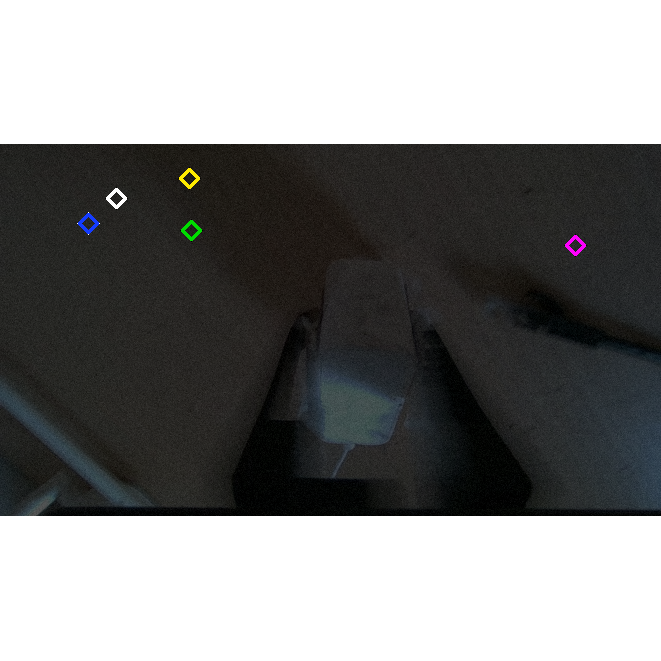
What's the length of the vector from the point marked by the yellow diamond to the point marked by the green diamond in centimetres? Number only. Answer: 2
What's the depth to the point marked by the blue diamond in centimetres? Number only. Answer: 16
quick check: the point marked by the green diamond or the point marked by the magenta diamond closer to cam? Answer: point marked by the magenta diamond
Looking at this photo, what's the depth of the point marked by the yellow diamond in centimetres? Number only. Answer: 15
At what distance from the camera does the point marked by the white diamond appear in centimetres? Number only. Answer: 16
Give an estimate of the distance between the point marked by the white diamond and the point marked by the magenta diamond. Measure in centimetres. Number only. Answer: 20
